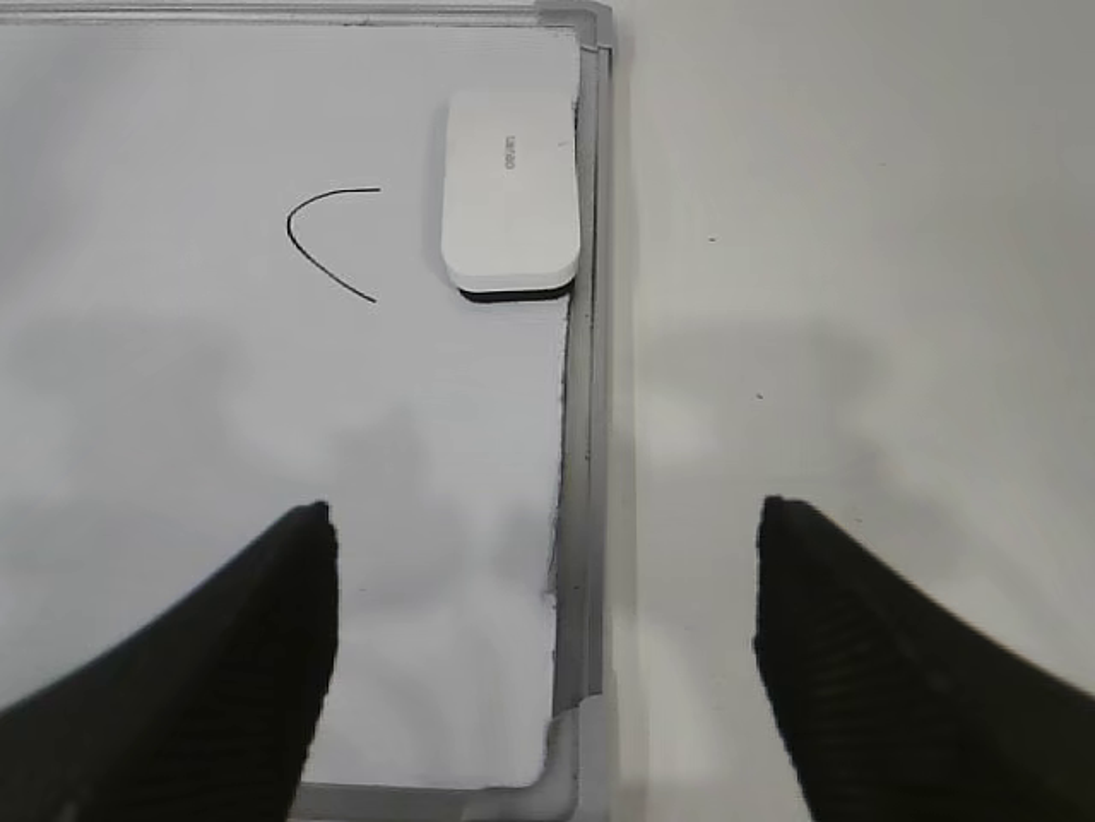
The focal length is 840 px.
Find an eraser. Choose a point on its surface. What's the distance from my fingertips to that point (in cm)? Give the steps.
Where the fingertips would meet: pixel (543, 555), depth ~ 12.1 cm
Eraser: pixel (507, 189), depth ~ 40.7 cm
Forward = object depth - fingertip depth = 40.7 - 12.1 = 28.6 cm
Right of the fingertips ~ -2.0 cm
Down from the fingertips ~ -11.8 cm
Total distance = sqrt(forward**2 + right**2 + down**2) = sqrt(28.6**2 + (-2.0)**2 + (-11.8)**2) = 31.0 cm
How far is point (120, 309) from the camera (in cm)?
39.6
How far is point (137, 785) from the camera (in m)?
0.065
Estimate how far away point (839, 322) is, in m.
0.403
